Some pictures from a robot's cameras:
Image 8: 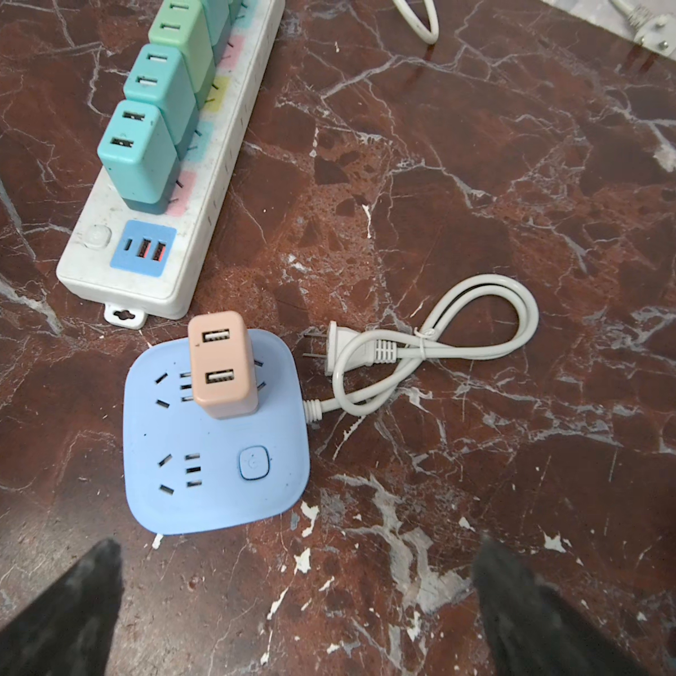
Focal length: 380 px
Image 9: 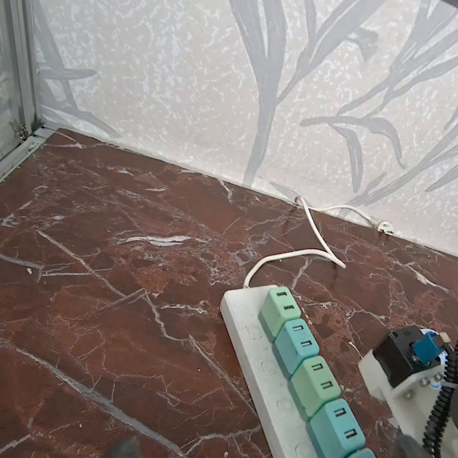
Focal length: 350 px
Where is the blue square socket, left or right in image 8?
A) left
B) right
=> A
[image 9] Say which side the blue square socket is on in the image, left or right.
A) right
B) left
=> A
